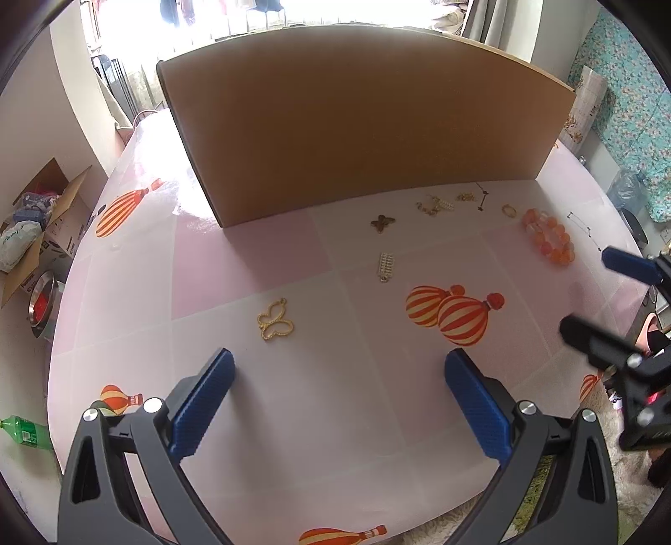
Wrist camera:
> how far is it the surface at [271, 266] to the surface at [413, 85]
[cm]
~11.7 cm.
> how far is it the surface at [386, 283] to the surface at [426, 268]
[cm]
~2.4 cm.
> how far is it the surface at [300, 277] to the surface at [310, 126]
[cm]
~7.4 cm.
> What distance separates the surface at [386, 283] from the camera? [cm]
~12.5 cm.
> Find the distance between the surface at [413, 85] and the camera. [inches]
~3.6 in.
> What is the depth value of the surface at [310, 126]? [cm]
~10.4 cm.
